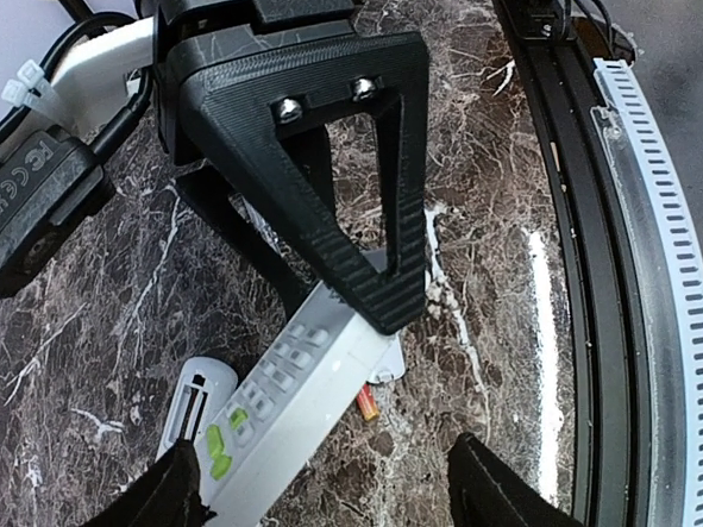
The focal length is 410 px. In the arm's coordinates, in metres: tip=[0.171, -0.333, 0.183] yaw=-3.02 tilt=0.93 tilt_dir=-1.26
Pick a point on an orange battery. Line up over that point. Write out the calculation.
Orange battery: at (369, 413)
Spot straight below the gripper: (391, 446)
Gap right in the picture ≈ -0.012 m
Gap up in the picture ≈ 0.023 m
Picture right, in the arm's axes = (cos(yaw), sin(yaw)) = (cos(-3.02), sin(-3.02)) = (-0.993, -0.121)
Picture up, in the arm's axes = (-sin(yaw), cos(yaw)) = (0.121, -0.993)
Move = gap right × picture right + gap up × picture up = -0.012 × (-0.993, -0.121) + 0.023 × (0.121, -0.993) = (0.015, -0.021) m
Goal = tip + move = (0.171, -0.333) + (0.015, -0.021) = (0.186, -0.354) m
Length of the move = √(0.015² + (-0.021)²) = 0.026 m
Lined up to begin with (within 0.02 m)? 0.026 ≥ 0.02, so no
